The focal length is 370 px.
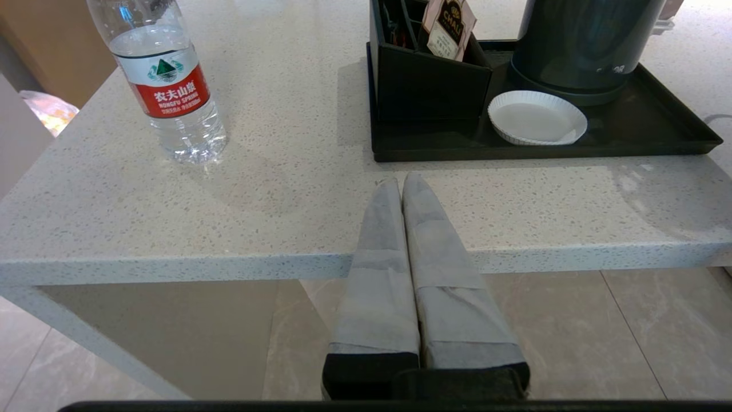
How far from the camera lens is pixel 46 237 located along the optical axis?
32.1 cm

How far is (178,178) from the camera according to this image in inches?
14.36

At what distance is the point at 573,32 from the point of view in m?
0.388

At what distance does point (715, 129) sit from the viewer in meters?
0.426

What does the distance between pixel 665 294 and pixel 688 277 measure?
127 mm

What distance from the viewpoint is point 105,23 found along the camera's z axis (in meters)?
0.264

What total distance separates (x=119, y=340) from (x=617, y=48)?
65.4 centimetres

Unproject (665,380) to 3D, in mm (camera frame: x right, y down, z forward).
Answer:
(833, 479, 1025)

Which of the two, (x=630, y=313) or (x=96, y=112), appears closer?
(x=96, y=112)

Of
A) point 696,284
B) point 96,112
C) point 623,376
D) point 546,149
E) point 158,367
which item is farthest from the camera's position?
point 696,284

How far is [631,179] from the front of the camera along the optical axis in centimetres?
35.5

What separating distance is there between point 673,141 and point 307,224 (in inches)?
14.74

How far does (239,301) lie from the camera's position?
2.890 ft

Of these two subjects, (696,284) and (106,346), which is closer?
(106,346)

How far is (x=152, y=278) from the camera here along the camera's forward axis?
322mm

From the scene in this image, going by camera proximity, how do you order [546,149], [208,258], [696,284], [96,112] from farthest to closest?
[696,284] > [96,112] > [546,149] > [208,258]

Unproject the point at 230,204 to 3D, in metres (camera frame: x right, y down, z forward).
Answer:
(-0.126, -0.004, 0.340)

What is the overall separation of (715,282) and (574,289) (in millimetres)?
469

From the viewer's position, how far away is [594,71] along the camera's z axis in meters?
0.401

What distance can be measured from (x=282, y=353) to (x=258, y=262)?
908 millimetres

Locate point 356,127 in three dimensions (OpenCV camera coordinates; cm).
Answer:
(-1.2, -9.1, 41.6)

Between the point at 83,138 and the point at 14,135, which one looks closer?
the point at 83,138

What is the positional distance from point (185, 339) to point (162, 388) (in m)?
0.078
